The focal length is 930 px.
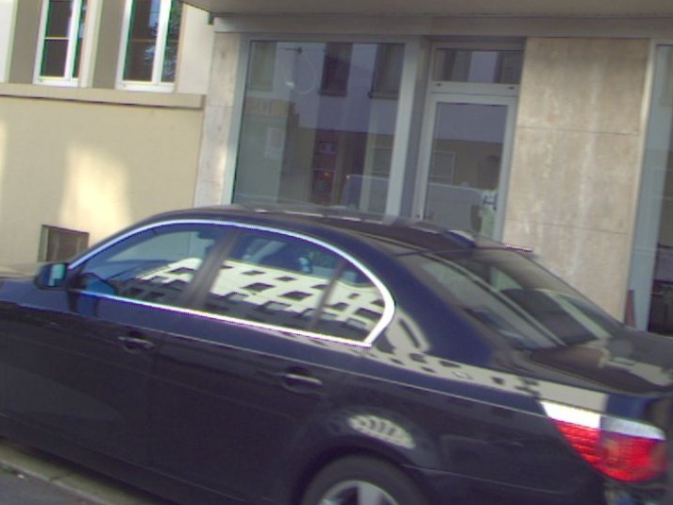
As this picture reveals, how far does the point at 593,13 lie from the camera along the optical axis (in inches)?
277

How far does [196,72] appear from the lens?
377 inches

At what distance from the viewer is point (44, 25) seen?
11.5m

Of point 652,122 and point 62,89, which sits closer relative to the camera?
point 652,122

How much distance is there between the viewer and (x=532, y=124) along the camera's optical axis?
738 cm

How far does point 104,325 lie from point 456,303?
1.91m

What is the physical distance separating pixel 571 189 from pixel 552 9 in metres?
1.35

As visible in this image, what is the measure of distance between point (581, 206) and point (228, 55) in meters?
3.94

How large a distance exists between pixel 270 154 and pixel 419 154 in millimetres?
2022

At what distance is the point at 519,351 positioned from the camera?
11.6 ft

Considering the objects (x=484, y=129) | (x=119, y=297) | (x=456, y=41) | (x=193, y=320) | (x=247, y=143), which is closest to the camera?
(x=193, y=320)

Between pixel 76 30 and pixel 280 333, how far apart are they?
8.24m

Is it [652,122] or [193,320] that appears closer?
[193,320]

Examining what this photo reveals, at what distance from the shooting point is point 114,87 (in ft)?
35.2

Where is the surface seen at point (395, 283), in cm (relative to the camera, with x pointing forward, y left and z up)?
(369, -24, -12)

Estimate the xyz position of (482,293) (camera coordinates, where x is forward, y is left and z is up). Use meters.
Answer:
(3.92, -0.62, -0.17)

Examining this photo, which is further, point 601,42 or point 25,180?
point 25,180

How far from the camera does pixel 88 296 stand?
14.9ft

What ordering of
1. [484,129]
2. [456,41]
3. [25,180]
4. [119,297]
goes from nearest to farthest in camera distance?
[119,297]
[456,41]
[25,180]
[484,129]

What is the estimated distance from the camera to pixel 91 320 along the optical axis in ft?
14.3

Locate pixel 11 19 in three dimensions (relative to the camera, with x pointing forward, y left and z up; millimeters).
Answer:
(11344, 3860, 2689)

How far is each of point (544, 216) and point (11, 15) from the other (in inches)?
286

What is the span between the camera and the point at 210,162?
9.33 meters
